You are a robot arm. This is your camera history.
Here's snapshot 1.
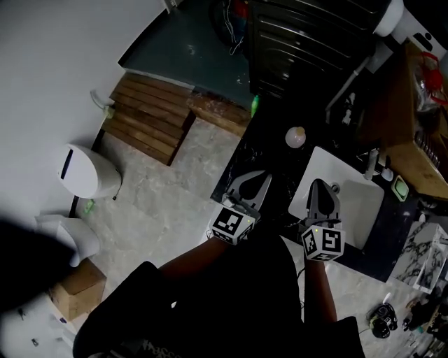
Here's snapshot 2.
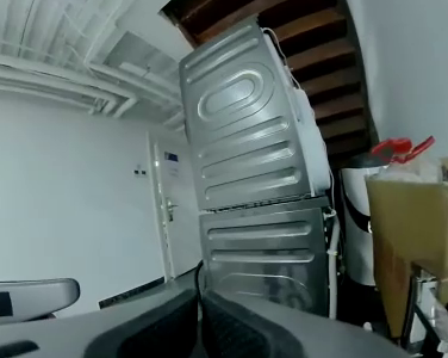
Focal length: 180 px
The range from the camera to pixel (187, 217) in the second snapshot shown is 2.62 m.
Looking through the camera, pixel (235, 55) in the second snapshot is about 0.73 m away.
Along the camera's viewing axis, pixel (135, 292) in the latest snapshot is 1.68 m out.
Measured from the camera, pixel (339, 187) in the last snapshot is 1.31 m away.
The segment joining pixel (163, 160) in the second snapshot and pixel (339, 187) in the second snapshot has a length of 2.18 m.
